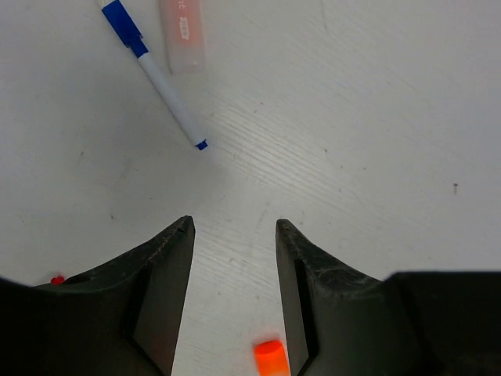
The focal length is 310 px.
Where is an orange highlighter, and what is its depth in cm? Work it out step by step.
Pixel: (182, 15)
Endpoints: (166, 37), (203, 33)
Size in the image = √((203 − 166)² + (37 − 33)²) = 37 px
Physical size ≈ 2.4 cm
Distance = focal length × physical size / size in the image = 310 × 2.4 / 37 = 20.1 cm
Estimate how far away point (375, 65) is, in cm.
22.9
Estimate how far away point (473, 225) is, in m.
0.276
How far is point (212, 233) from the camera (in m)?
0.240
